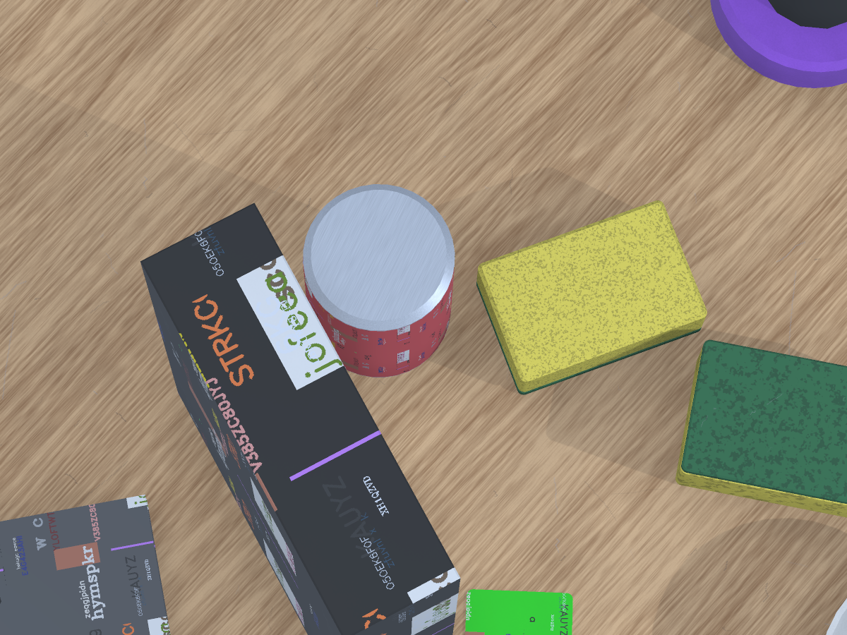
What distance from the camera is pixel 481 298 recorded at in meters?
1.674

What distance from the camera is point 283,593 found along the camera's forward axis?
5.370 feet

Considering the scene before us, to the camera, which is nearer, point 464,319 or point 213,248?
point 213,248

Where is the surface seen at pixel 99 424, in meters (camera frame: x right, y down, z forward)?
(-0.166, 0.055, 1.657)

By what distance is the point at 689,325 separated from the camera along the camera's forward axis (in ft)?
5.404

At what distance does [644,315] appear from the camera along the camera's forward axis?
1639mm

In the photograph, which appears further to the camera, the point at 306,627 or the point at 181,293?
the point at 306,627

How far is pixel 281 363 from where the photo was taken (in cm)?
139.4

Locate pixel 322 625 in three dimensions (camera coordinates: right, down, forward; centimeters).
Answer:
(-4.6, 14.0, 146.7)

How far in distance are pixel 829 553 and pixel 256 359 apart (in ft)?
1.276

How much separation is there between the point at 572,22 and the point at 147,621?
0.389m

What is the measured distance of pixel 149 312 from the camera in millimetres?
1671

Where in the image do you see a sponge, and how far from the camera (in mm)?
(591,297), 1641 mm

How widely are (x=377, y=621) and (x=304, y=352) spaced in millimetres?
122

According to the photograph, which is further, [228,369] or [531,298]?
[531,298]

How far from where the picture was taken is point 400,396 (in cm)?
166.2

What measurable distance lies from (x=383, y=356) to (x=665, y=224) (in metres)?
0.163

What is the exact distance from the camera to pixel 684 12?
171.4 centimetres
